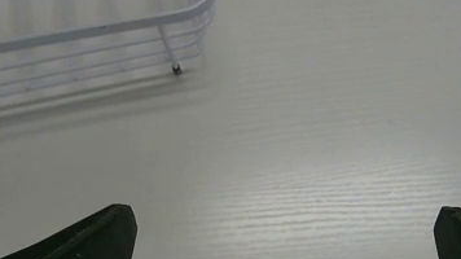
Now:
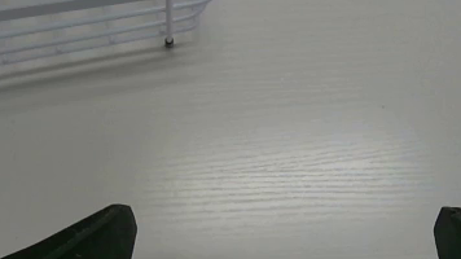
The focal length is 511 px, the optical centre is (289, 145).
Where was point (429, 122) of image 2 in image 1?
[437, 136]
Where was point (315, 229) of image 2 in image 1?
[327, 243]
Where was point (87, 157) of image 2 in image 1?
[108, 178]
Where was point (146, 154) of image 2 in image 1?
[163, 174]
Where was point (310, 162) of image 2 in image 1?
[320, 178]
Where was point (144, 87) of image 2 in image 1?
[160, 111]
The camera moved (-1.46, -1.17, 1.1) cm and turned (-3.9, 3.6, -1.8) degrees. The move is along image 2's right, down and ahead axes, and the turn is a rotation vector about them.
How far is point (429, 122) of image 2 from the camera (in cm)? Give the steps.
Match in image 1: (437, 136)
Lens distortion: small
Without the rotation = (437, 136) rotated by (3.9, -3.6, 1.8) degrees = (404, 106)
Shift in x = 404 - 429 = -25 px
Pixels from centre = 404 - 289 = 115 px
Depth = (focal length * move right - pixels from centre * move ahead) / shift = (511 * (-1.46) - 115 * 1.1) / (-25) = (-746.06 - 126.5) / (-25) = -872.56 / (-25) = 34.9 cm
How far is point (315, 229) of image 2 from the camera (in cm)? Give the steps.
Match in image 1: (327, 243)
Lens distortion: small
Without the rotation = (327, 243) rotated by (3.9, -3.6, 1.8) degrees = (292, 208)
Shift in x = 292 - 315 = -23 px
Pixels from centre = 292 - 289 = 3 px
Depth = (focal length * move right - pixels from centre * move ahead) / shift = (511 * (-1.46) - 3 * 1.1) / (-23) = (-746.06 - 3.3) / (-23) = -749.36 / (-23) = 32.6 cm
